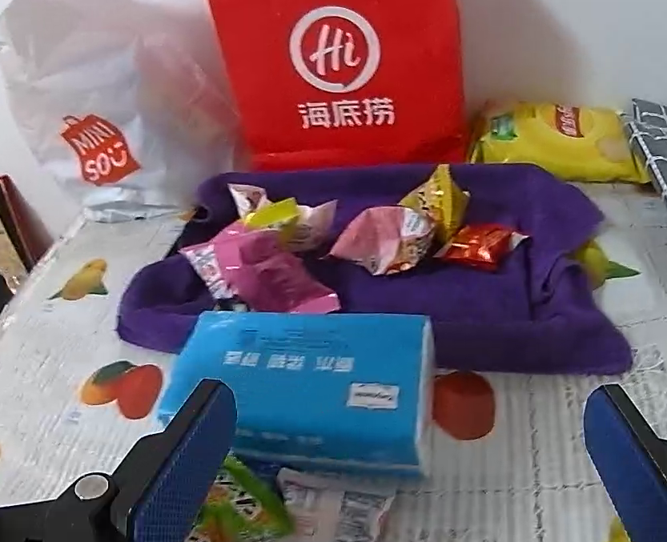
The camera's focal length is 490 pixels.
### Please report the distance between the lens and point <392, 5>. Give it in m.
Roughly 0.371 m

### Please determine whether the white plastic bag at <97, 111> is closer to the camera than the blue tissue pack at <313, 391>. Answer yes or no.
No

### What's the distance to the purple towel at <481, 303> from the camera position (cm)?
Roughly 34.9 cm

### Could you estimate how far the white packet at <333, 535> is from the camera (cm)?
Roughly 23.2 cm

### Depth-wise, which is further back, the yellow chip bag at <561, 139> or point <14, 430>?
The yellow chip bag at <561, 139>

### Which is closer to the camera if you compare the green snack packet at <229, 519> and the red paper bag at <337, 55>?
The green snack packet

